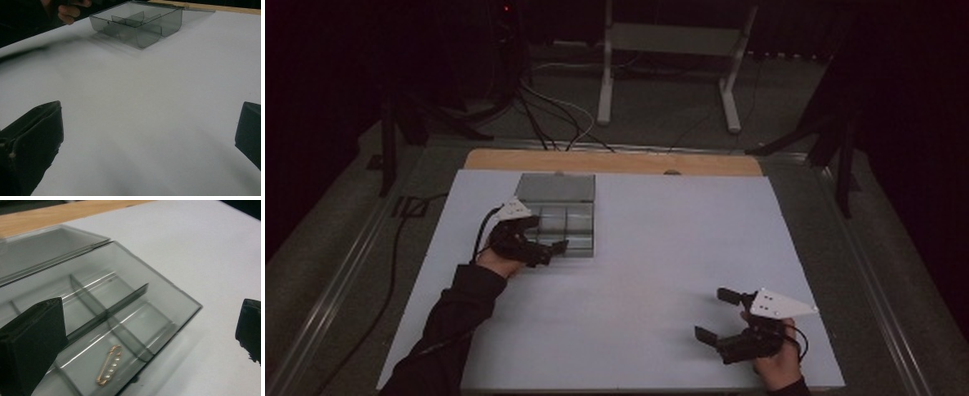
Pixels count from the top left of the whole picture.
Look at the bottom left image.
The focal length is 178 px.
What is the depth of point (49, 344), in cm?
7.3
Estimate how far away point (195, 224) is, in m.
0.378
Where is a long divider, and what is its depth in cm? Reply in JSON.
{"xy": [112, 308], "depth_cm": 18.1}
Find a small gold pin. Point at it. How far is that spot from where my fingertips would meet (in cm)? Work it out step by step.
Where the fingertips would meet: pixel (148, 309), depth ≈ 11.4 cm
Small gold pin: pixel (109, 364), depth ≈ 15.7 cm
Forward = object depth - fingertip depth = 15.7 - 11.4 = 4.3 cm
Right of the fingertips ≈ -3.1 cm
Down from the fingertips ≈ 5.2 cm
Total distance = √(forward² + right² + down²) = √(4.3² + (-3.1)² + 5.2²) = 7.4 cm
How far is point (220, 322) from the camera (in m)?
0.216
